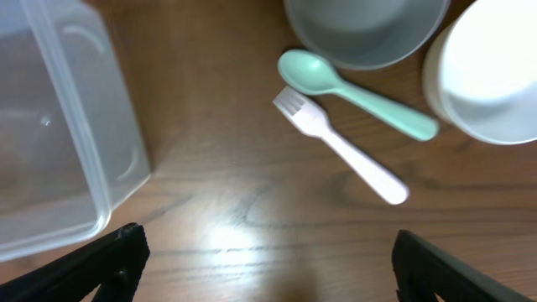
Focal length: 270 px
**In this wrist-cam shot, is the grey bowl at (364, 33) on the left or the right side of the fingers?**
Should be right.

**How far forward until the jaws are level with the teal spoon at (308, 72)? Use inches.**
It's 6.9 in.

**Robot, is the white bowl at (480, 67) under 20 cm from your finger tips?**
no

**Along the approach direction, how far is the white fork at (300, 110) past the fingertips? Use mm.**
Still 171 mm.

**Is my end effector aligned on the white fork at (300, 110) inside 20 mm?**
no

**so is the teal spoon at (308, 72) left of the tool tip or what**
no

